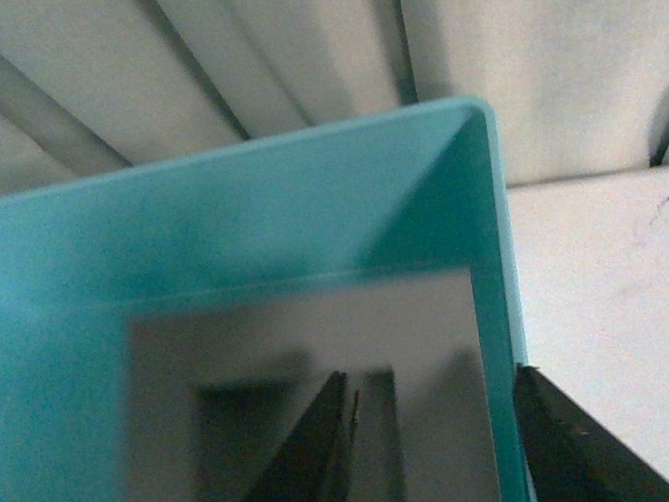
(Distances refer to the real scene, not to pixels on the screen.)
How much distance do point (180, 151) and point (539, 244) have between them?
0.609ft

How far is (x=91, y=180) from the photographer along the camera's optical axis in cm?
25.3

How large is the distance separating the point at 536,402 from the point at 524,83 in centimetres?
16.7

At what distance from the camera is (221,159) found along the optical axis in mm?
228

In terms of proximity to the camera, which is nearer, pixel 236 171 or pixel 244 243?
pixel 236 171

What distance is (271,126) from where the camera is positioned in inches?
9.61

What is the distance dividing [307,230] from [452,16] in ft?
0.378

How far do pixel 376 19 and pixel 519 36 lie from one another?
54 millimetres

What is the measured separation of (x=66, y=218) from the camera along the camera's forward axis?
0.275 meters

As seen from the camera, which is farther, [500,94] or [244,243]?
[244,243]

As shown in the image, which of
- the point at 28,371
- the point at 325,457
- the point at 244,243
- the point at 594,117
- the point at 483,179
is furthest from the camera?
the point at 28,371

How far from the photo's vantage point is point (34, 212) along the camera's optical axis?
275mm

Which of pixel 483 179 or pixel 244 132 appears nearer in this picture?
pixel 483 179

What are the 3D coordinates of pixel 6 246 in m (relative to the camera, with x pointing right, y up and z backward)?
(-0.180, 0.002, -0.302)

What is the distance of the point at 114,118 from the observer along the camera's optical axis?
0.797 feet

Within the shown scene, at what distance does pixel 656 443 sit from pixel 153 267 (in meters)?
0.260

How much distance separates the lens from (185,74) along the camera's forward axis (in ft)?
0.773

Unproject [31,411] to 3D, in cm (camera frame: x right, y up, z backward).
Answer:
(-18.3, -9.7, -32.9)

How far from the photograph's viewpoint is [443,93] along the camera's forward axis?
217 mm

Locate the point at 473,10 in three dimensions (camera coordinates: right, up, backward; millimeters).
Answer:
(48, 83, -183)

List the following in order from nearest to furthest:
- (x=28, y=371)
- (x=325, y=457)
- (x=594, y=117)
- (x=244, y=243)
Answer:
(x=325, y=457) → (x=594, y=117) → (x=244, y=243) → (x=28, y=371)

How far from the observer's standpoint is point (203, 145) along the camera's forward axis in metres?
0.266

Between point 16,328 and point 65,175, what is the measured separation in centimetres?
11.5
